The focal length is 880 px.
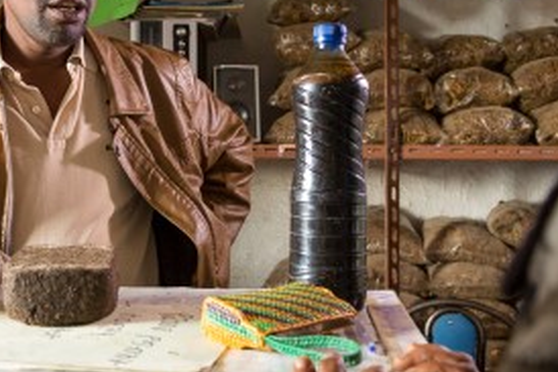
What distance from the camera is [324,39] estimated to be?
3.24 ft

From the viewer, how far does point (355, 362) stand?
2.43 feet

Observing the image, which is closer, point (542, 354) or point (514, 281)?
point (542, 354)

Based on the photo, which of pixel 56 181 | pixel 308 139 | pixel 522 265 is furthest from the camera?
pixel 56 181

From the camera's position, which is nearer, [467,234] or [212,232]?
[212,232]

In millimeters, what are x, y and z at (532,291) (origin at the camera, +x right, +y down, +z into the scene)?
(110, 46, 418)

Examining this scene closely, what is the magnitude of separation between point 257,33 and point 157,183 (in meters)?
1.16

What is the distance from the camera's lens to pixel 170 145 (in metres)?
1.63

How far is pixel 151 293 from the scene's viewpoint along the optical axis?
1016 millimetres

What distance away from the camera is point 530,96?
7.56 ft

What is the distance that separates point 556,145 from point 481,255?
0.34 m

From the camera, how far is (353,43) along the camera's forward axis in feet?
7.71

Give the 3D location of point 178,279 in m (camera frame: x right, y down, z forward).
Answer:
(-0.18, 0.16, 1.57)

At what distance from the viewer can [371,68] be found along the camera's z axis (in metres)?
2.34

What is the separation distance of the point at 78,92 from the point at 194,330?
822mm

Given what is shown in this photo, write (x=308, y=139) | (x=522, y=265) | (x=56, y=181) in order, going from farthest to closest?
(x=56, y=181), (x=308, y=139), (x=522, y=265)

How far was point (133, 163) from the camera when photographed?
1508 millimetres

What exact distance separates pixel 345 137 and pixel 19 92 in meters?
0.79

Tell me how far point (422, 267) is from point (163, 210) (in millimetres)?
1086

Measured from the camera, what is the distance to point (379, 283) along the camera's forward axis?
89.3 inches

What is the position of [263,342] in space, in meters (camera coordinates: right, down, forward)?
(-0.01, 0.13, 0.76)

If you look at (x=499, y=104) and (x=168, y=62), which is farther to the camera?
(x=499, y=104)

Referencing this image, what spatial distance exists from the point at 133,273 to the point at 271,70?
113 centimetres
